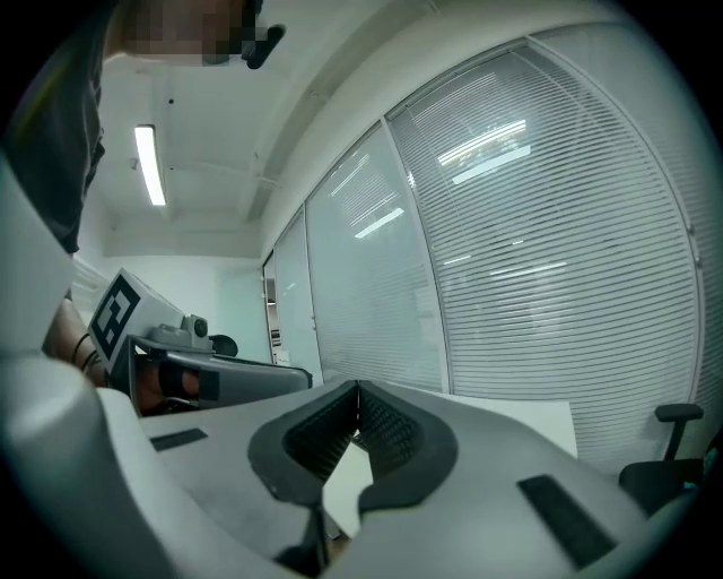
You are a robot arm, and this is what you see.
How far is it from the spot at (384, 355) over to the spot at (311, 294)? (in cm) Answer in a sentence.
The spot at (384, 355) and the spot at (311, 294) are 84.7 centimetres apart.
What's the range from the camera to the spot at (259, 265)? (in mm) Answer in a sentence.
The distance from the camera to the spot at (259, 265) is 2915 millimetres.
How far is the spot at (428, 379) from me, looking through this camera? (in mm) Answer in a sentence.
The spot at (428, 379) sits 682 millimetres from the camera.
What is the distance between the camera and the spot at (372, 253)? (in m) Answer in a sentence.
The spot at (372, 253) lies at roughly 0.913 metres from the camera.
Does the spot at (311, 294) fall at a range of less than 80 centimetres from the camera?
No.
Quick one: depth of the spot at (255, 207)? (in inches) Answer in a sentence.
From the lens, the spot at (255, 207) is about 109.9 inches away.
